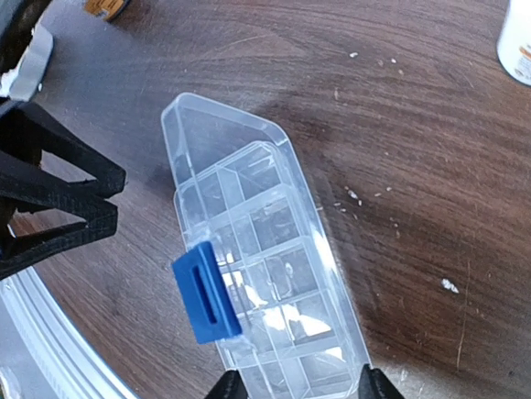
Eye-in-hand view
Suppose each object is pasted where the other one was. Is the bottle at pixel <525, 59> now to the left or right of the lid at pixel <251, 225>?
left
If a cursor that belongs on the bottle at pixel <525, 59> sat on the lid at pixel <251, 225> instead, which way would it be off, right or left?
left
